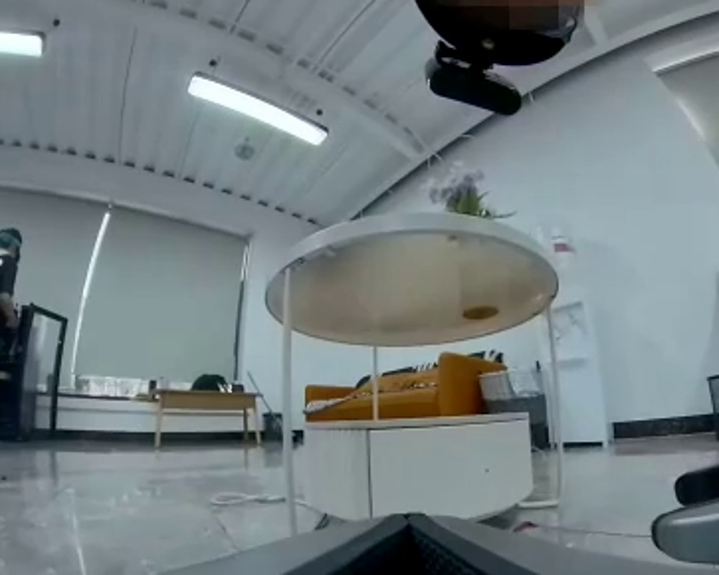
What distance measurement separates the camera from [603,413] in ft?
3.539

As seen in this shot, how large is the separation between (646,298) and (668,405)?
0.625 meters

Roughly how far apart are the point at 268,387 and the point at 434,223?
11.151 feet

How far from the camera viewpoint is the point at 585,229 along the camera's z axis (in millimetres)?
1698

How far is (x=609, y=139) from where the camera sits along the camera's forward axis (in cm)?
168.5

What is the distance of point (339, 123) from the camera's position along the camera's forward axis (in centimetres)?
290.7

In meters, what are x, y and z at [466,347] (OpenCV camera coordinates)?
(0.827, 0.451, 2.188)

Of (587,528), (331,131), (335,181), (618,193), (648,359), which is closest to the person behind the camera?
(587,528)

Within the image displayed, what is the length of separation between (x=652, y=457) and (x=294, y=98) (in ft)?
11.212

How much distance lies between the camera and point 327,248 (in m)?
0.414

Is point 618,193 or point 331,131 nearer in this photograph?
point 618,193

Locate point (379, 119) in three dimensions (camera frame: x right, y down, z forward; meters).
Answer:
(0.150, -1.574, 2.758)

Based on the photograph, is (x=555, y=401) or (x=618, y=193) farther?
(x=618, y=193)

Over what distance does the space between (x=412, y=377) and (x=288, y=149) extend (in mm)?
2658

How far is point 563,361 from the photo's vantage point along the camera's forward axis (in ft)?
4.260

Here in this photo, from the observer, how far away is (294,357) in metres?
3.630

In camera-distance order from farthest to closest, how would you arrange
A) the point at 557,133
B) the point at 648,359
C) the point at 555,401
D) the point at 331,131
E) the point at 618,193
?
the point at 331,131 > the point at 557,133 > the point at 618,193 > the point at 648,359 > the point at 555,401

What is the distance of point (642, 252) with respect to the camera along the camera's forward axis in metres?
1.359

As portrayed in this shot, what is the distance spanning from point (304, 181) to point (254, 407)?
258.4 cm

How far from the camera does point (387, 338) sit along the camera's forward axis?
81.8 cm

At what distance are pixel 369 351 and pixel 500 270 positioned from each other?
2750 millimetres

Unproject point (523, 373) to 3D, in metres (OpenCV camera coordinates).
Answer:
(0.793, 0.393, 1.266)
